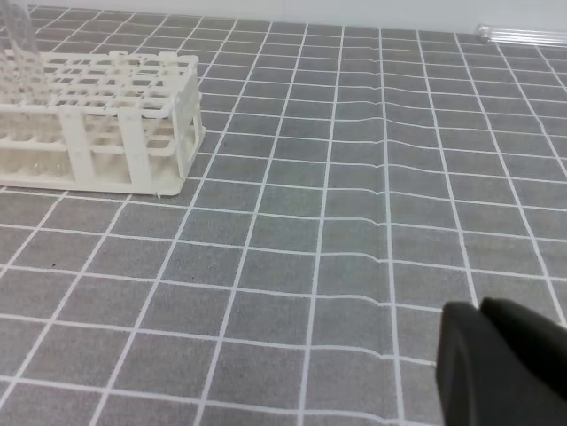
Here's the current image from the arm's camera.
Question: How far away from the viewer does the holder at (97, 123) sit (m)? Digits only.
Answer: 0.371

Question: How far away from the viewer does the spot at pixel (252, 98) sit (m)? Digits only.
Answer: 0.541

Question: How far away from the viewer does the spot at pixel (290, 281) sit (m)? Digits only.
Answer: 0.330

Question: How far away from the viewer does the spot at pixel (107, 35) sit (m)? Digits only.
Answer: 0.684

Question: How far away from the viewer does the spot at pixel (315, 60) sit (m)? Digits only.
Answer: 0.626

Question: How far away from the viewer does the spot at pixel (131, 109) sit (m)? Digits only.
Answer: 0.360

